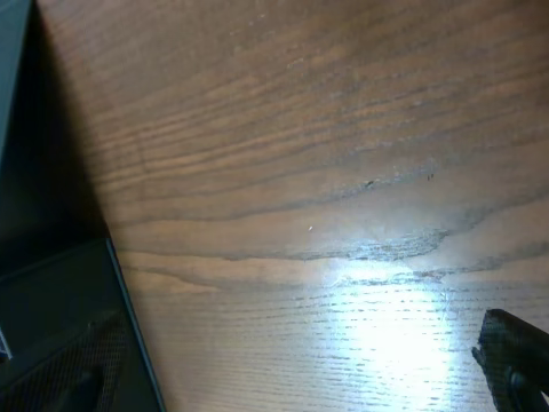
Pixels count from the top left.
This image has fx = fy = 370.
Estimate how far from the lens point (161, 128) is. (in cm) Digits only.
22.9

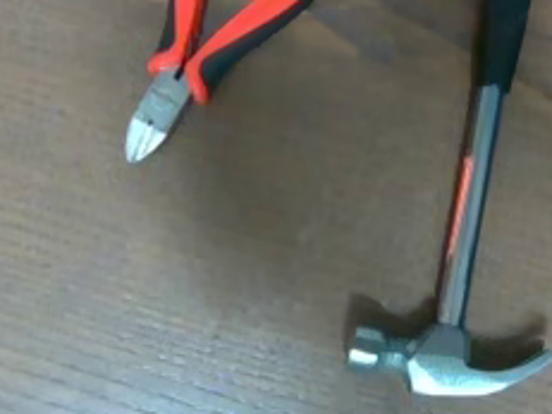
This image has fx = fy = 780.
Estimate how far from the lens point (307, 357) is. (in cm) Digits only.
25.4

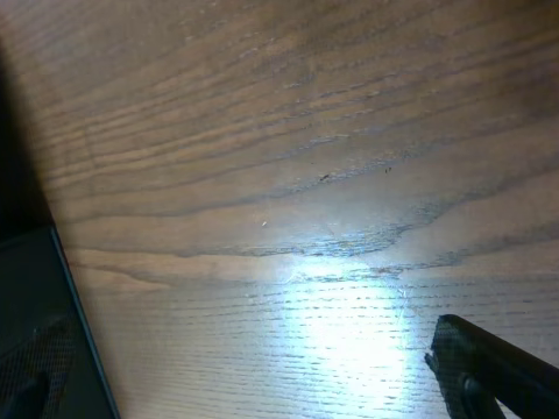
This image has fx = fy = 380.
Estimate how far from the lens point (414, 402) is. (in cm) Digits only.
19.8

